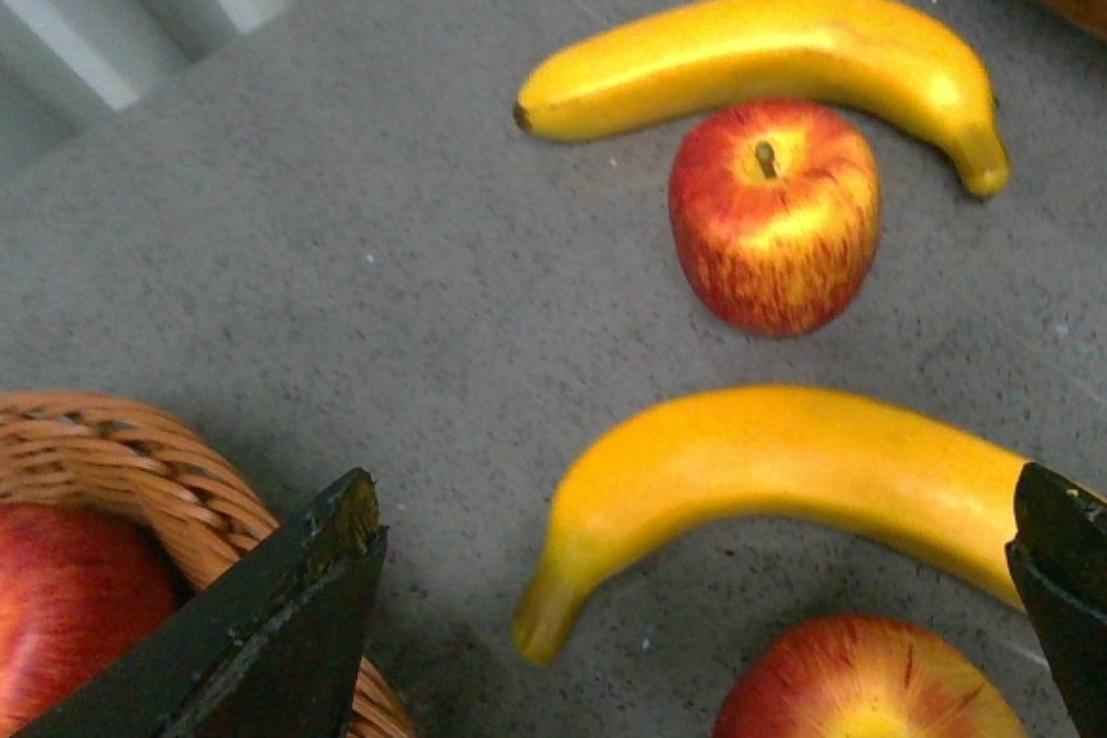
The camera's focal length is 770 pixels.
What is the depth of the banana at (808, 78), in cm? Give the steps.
True span ≈ 16.2 cm
Opposite edges: (571, 47), (994, 103)
Apparent span = √((994 − 571)² + (103 − 47)²) = 427 px
Distance = focal length × true span ÷ apparent span = 770 × 16.2 ÷ 427 = 29.2 cm
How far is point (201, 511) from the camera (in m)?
0.197
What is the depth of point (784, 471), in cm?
20.9
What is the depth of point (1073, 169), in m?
0.279
